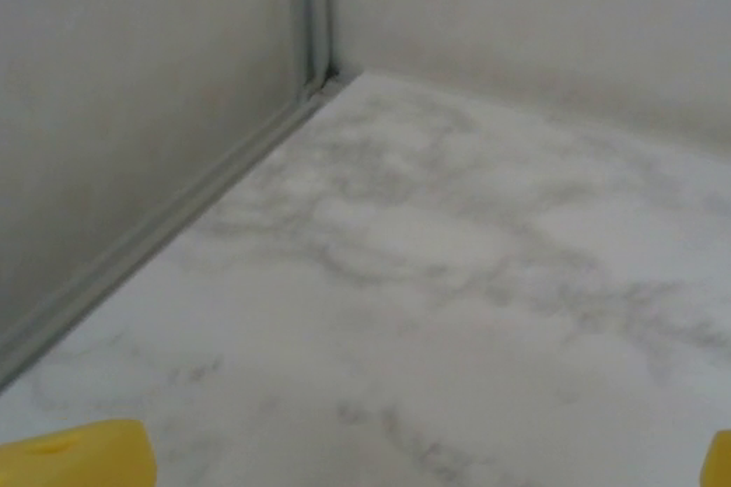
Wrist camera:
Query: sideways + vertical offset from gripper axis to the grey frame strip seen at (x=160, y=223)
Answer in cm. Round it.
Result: left: 18 cm, down: 7 cm
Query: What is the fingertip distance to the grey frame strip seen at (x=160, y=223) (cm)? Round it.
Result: 32 cm
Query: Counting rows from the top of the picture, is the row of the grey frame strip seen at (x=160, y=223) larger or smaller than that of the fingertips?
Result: smaller
